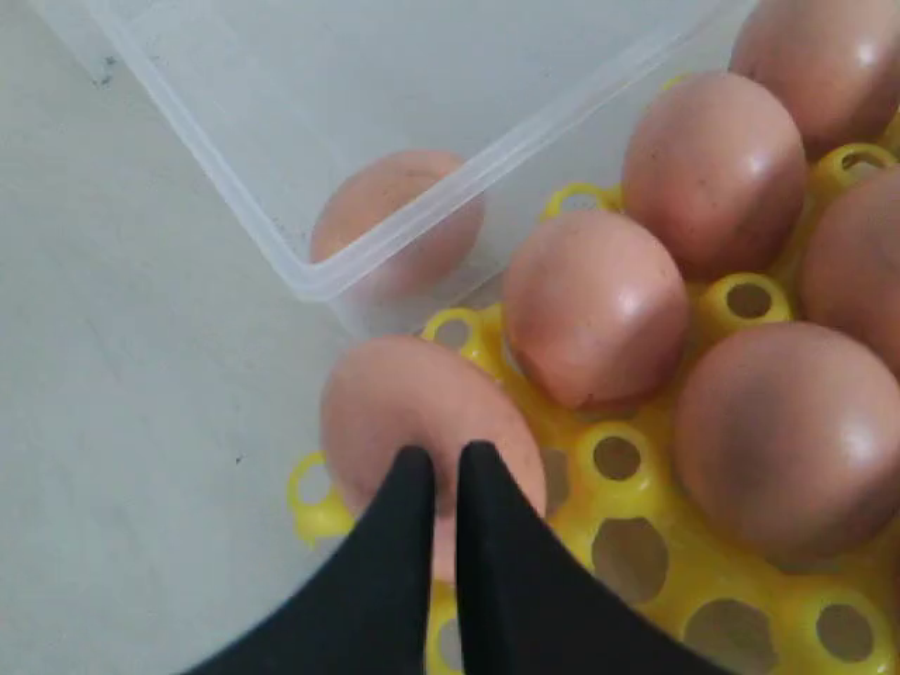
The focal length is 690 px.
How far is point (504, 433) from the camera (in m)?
0.13
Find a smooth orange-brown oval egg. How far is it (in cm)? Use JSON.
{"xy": [826, 55], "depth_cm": 16.6}
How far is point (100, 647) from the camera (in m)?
0.19
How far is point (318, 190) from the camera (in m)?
0.27
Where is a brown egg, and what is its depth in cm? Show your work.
Position in the image: (713, 176)
Edge pixels: (652, 103), (784, 244)
Size in pixels = sqrt((784 - 652)^2 + (244 - 103)^2) = 193 px
Real size ≈ 4.5 cm
Depth = focal length * real size / size in pixels = 690 * 4.5 / 193 = 16.1 cm
